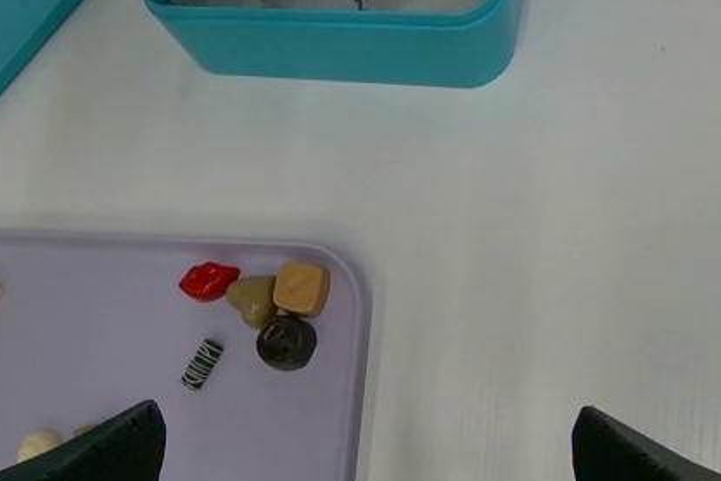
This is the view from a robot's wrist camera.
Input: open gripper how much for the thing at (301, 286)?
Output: 27 mm
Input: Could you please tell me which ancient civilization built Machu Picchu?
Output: The Inca
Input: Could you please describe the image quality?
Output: Slightly soft and a bit grainy
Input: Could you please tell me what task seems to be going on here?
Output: The robot appears to be sorting or moving small objects on a tabletop.
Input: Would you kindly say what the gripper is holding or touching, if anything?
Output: Nothing visible
